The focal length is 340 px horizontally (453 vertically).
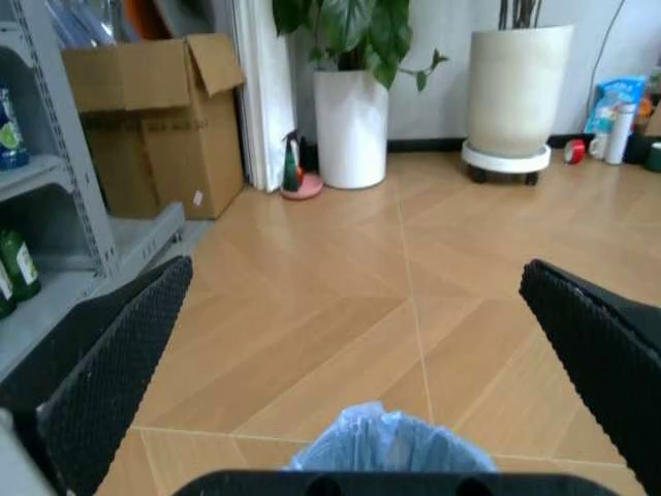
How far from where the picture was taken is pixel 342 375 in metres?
0.77

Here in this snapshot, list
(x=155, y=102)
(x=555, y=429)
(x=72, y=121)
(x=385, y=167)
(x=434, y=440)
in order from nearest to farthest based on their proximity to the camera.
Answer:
(x=434, y=440), (x=555, y=429), (x=72, y=121), (x=155, y=102), (x=385, y=167)

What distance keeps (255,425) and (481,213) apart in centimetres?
108.7

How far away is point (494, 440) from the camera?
63.1 centimetres

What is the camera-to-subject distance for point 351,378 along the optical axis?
76.3 cm

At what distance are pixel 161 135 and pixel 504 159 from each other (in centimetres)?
146.7

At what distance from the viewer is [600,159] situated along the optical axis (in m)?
1.77

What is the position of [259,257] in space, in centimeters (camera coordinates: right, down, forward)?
(-24.6, 2.1, 119.7)

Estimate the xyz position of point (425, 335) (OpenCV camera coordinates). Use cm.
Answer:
(24.2, 16.2, 85.5)

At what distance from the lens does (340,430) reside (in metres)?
0.37

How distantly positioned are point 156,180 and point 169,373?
81.2 centimetres

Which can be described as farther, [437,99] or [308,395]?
[437,99]

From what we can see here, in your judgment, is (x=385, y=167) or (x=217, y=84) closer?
(x=217, y=84)

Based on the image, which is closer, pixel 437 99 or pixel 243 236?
pixel 243 236

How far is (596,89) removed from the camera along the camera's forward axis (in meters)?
1.79

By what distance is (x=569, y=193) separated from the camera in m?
1.47

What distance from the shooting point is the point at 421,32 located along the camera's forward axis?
72.42 inches

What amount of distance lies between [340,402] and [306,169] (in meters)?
1.34

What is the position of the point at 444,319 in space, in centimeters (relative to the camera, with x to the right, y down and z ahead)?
(30.5, 13.8, 89.2)

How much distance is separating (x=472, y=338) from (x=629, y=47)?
1.77 metres

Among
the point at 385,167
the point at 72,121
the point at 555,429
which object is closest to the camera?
the point at 555,429

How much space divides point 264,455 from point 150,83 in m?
1.11

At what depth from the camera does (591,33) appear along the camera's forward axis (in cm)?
170.5
